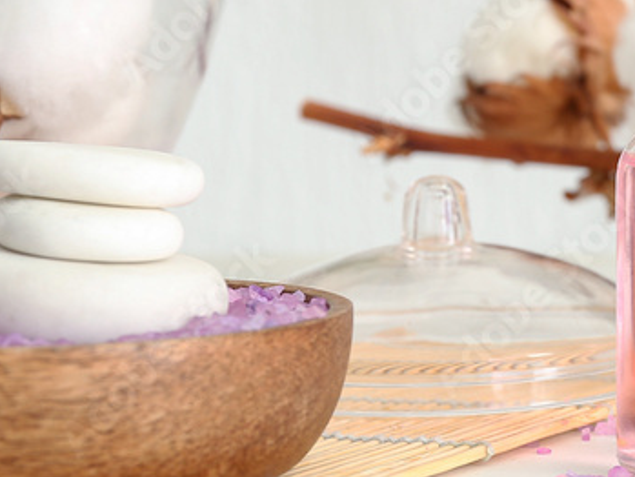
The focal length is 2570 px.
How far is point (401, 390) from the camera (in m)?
0.662
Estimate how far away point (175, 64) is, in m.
0.684
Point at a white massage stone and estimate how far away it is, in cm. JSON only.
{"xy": [37, 288], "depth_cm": 54.8}
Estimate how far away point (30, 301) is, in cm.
54.8
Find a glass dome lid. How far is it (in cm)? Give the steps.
Location: (470, 319)
Edge pixels: (299, 283), (615, 348)
Apparent size = √((615 - 299)² + (348 - 283)²) = 323 px
True size ≈ 8.6 cm
Depth = focal length · true size / apparent size = 2570 · 8.6 / 323 = 68.4 cm
